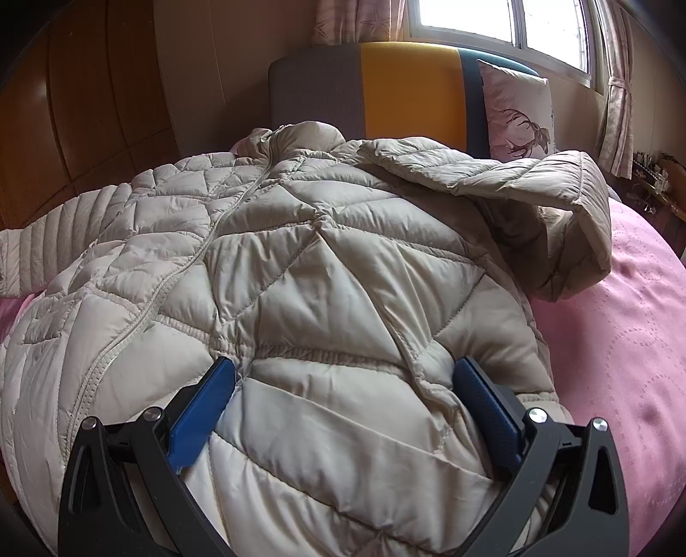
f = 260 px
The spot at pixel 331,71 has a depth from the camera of 74 centimeters.
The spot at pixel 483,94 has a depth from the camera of 66 centimeters.
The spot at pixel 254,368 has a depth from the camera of 11 centimeters.
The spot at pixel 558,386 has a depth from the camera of 11 centimeters.
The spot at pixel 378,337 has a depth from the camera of 10 centimeters.
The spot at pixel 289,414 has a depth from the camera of 9 centimeters.
